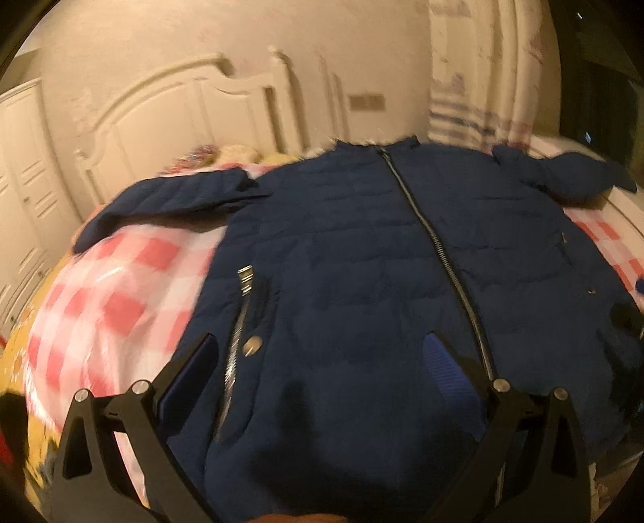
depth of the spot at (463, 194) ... 250 millimeters.
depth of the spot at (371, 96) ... 950 millimeters.
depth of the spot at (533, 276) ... 146 millimeters.
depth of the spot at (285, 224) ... 255 millimeters.
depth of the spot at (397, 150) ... 403 millimeters.
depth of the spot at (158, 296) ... 241 millimeters.
